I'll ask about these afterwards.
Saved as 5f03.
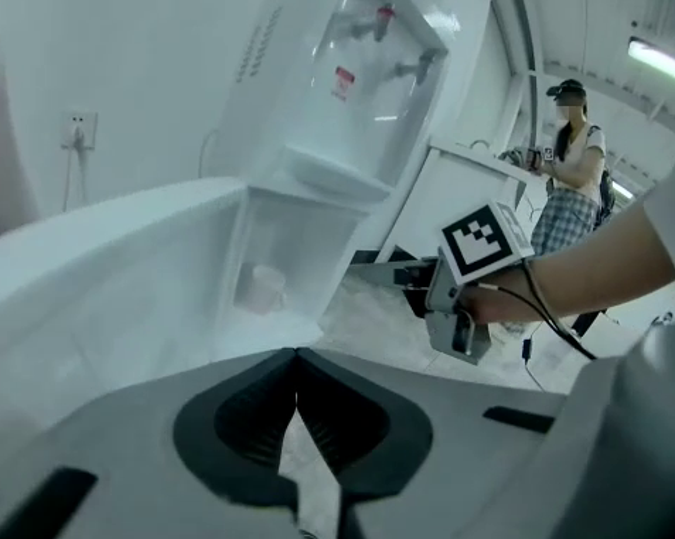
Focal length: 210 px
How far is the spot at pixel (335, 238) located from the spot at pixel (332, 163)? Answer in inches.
Somewhere around 9 inches.
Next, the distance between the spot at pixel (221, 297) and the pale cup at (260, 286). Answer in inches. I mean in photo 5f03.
Just about 6 inches.
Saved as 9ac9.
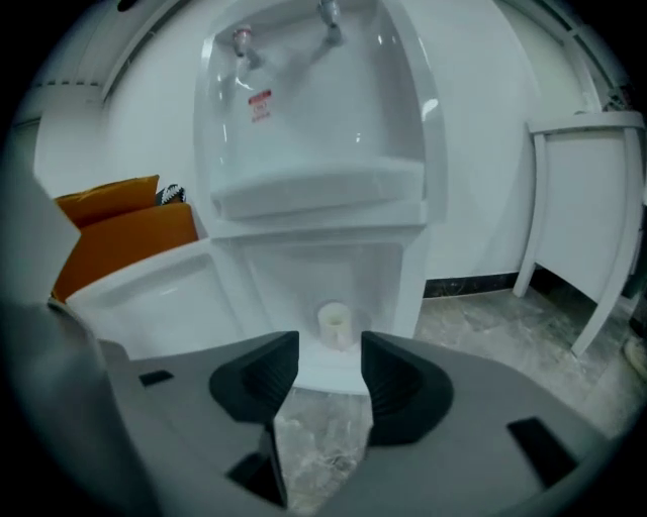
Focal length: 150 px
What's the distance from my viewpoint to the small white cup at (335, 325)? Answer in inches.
Estimated at 13 inches.
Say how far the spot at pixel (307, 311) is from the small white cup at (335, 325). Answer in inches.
approx 3 inches
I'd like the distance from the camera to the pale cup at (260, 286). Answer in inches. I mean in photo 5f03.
Around 18 inches.
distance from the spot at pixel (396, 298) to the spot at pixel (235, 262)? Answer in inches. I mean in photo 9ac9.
My estimate is 10 inches.
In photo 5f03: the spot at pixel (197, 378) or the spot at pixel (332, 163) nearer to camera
It looks like the spot at pixel (197, 378) is nearer.
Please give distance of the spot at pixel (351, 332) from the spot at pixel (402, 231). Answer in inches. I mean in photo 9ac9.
11 inches or so.
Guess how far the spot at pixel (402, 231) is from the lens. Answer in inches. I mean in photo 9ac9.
I'd say 7 inches.
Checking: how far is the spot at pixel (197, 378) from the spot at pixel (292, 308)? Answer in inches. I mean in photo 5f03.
I get 20 inches.
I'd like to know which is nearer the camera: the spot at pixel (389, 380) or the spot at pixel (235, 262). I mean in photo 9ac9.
The spot at pixel (389, 380), by the look of it.
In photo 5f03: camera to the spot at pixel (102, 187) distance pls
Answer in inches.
It's roughly 12 inches from the lens.
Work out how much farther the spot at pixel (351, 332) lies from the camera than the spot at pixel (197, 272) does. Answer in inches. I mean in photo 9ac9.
by 6 inches
